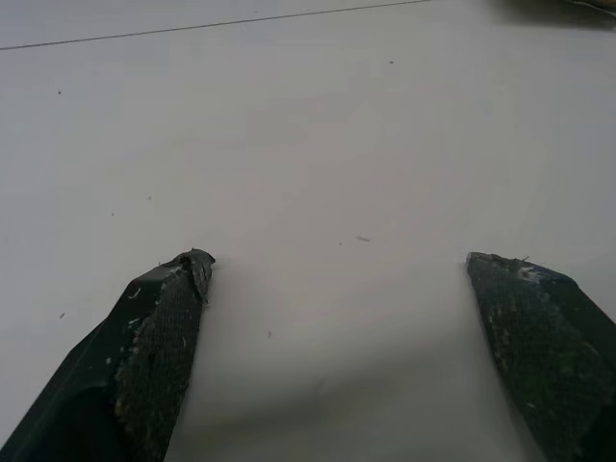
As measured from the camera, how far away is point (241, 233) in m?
0.115

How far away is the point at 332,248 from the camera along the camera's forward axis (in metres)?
0.111

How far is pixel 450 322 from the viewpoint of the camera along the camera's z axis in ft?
0.321

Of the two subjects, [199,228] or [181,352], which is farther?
[199,228]

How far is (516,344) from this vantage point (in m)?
0.078

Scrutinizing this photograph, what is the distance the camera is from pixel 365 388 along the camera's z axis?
88 millimetres

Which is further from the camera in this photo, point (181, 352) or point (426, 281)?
point (426, 281)

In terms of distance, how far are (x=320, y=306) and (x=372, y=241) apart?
0.086 ft

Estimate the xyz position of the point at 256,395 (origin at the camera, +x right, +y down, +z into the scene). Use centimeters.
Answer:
(-1.2, 3.7, 8.7)

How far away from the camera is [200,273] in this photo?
0.095m

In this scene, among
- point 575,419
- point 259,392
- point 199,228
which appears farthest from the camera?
point 199,228

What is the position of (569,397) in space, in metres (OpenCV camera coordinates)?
(0.044, 0.028, 0.064)

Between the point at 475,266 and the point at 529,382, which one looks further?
the point at 475,266

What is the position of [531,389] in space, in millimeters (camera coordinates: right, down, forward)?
(43, 30, 73)

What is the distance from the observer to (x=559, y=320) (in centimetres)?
6.6

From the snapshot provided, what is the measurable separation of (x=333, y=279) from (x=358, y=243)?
0.015 metres

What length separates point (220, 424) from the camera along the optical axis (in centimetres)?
8.3

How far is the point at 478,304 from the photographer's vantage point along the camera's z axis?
0.306ft

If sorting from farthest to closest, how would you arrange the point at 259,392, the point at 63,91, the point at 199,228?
1. the point at 63,91
2. the point at 199,228
3. the point at 259,392

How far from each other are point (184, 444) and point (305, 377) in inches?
1.16

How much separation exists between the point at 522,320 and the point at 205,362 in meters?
0.070

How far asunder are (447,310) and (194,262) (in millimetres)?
66

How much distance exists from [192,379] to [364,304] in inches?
1.81
